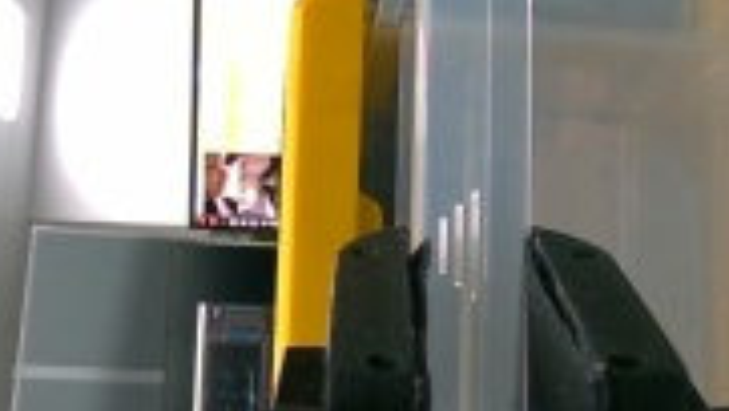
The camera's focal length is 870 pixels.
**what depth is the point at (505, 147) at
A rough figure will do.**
Roughly 4 inches.

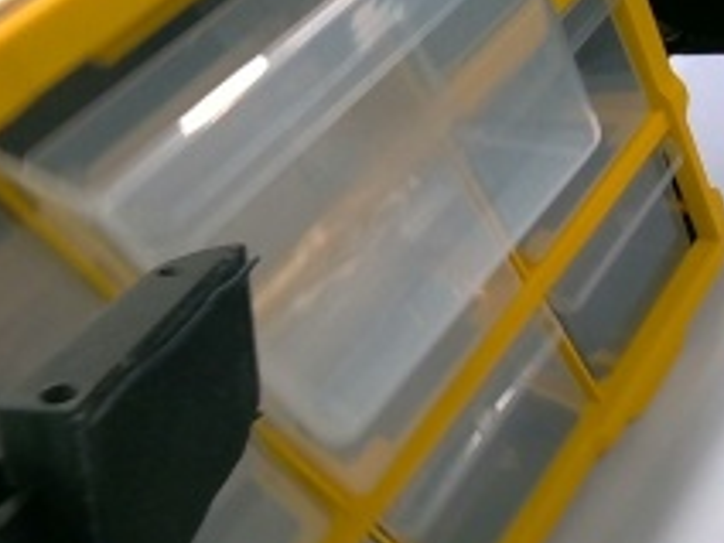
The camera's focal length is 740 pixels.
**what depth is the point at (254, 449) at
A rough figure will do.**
Roughly 10 inches.

